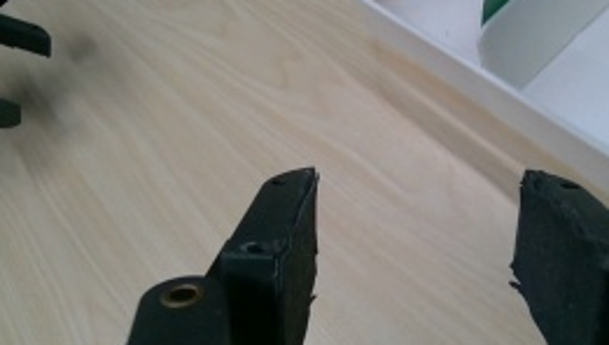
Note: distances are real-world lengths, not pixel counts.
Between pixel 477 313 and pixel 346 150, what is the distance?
0.111m

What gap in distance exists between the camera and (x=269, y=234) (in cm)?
7.8

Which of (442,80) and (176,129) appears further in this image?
(176,129)

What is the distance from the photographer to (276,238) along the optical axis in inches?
2.98

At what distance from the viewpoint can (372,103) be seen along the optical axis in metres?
0.283

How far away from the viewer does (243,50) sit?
349 millimetres

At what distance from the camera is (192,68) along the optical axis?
363mm

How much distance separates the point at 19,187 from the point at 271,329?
360 mm

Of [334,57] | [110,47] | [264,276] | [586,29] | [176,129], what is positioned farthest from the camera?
[110,47]

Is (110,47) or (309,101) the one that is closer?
(309,101)

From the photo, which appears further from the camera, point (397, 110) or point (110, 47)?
point (110, 47)

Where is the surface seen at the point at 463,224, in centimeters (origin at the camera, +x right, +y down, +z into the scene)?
(7.4, 2.4, 22.9)

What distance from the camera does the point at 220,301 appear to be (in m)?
0.069

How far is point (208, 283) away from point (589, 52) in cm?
24.0

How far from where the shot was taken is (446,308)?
21.5 centimetres

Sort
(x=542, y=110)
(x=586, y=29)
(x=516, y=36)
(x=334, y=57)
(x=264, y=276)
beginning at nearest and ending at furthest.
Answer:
(x=264, y=276) < (x=542, y=110) < (x=516, y=36) < (x=586, y=29) < (x=334, y=57)

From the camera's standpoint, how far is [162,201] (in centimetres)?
31.5

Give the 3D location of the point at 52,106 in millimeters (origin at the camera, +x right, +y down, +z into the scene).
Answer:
(-189, -51, 410)

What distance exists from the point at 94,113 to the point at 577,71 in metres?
0.320

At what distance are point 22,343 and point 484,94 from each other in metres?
0.287

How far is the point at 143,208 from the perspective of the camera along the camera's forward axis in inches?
12.53

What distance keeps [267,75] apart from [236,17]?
69 mm

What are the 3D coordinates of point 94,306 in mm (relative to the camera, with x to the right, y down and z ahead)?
(-116, 75, 298)
